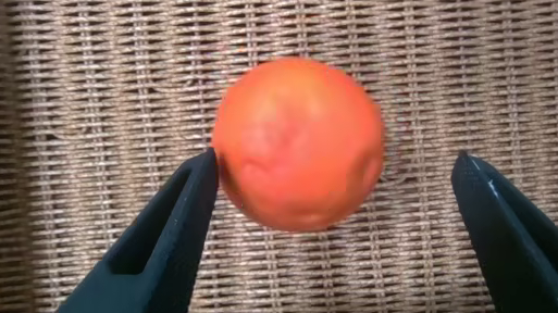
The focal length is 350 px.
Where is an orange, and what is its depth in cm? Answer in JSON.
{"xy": [297, 136], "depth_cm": 12.1}
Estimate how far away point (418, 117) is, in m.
0.195
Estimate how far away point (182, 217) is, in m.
0.093
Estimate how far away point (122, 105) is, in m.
0.191
